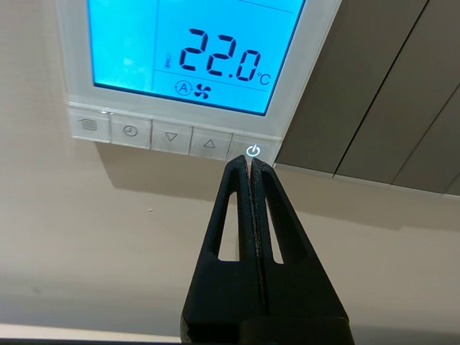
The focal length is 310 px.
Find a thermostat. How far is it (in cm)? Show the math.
Pixel: (187, 69)
Opposite edges: (66, 81), (306, 81)
Apparent size = 306 - 66 = 240 px
Real size ≈ 8.5 cm
Depth = focal length × real size / apparent size = 310 × 8.5 / 240 = 11.0 cm
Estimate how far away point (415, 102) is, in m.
0.119
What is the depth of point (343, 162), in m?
0.137
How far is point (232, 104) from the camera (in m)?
0.117
